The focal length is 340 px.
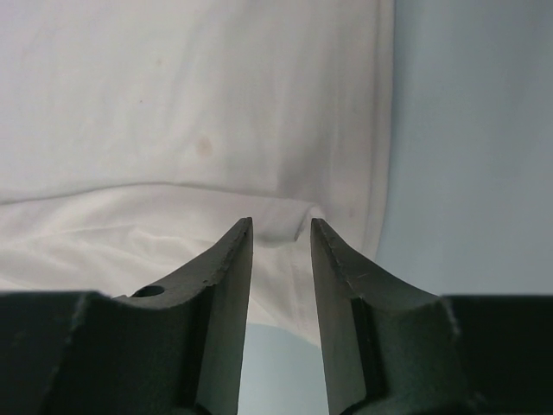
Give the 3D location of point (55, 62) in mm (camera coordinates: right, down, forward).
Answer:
(-133, -87, 198)

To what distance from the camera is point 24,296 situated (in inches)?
1.29

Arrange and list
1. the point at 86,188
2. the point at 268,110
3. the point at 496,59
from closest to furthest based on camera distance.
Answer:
the point at 496,59
the point at 268,110
the point at 86,188

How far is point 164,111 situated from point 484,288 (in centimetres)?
18.3

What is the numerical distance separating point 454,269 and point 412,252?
20 millimetres

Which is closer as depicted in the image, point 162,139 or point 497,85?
point 497,85

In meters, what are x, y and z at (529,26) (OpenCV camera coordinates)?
(0.092, -0.068, 0.123)

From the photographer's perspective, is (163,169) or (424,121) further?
(163,169)

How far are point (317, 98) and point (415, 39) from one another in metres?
0.046

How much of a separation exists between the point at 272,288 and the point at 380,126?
10.5 cm

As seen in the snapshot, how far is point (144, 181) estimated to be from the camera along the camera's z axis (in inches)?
7.91

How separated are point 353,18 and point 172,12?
9.0 cm

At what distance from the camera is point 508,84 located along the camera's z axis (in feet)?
0.427

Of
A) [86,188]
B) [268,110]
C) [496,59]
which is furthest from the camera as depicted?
[86,188]

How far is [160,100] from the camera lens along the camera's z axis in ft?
0.597

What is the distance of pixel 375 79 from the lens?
0.475 ft

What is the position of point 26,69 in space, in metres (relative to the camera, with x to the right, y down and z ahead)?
(-0.157, -0.086, 0.206)

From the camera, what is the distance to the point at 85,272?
0.787 ft

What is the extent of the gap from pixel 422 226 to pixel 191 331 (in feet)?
0.415

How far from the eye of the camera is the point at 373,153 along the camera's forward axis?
0.504 ft

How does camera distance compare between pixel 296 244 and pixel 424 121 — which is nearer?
pixel 424 121

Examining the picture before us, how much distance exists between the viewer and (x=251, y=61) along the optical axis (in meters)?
0.160

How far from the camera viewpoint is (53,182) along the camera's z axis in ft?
0.747
